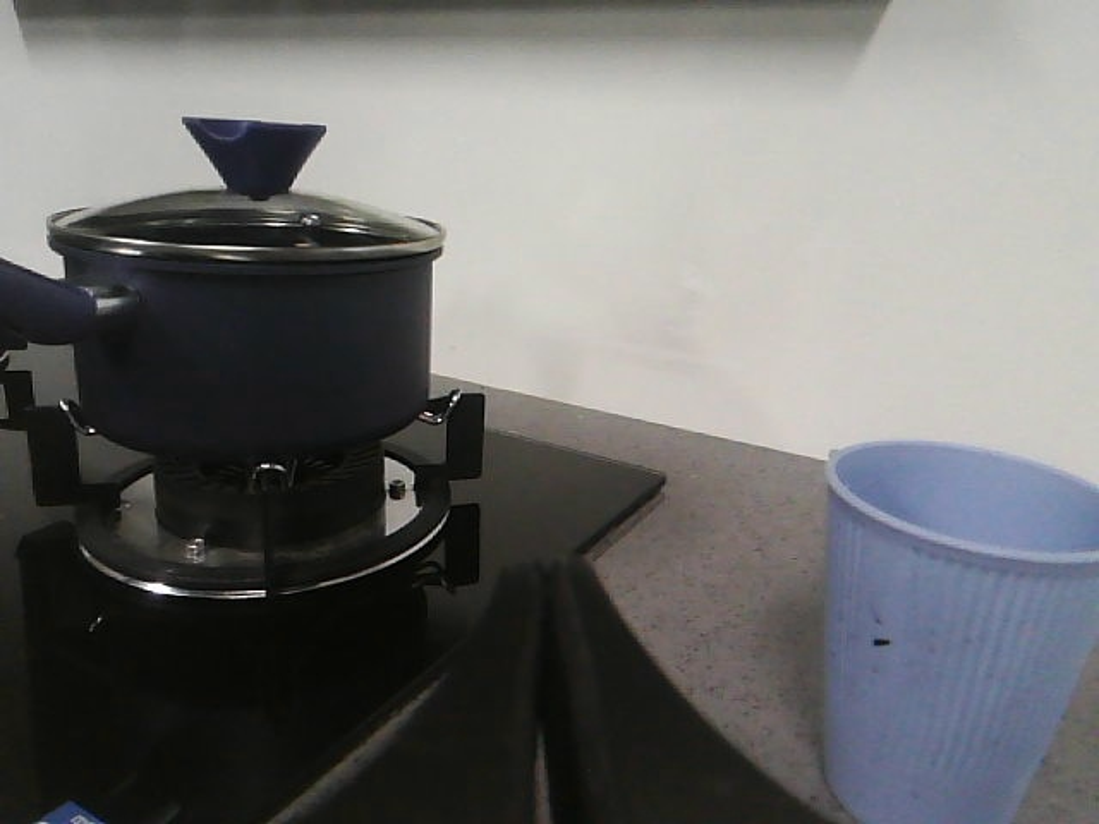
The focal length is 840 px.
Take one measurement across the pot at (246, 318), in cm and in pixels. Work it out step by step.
True size ≈ 14.5 cm
Opposite edges: (206, 459), (231, 120)
Size in pixels = √((231 - 206)² + (459 - 120)²) = 340 px
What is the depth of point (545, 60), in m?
0.599
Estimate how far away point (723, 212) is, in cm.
56.0
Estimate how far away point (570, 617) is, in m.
0.088
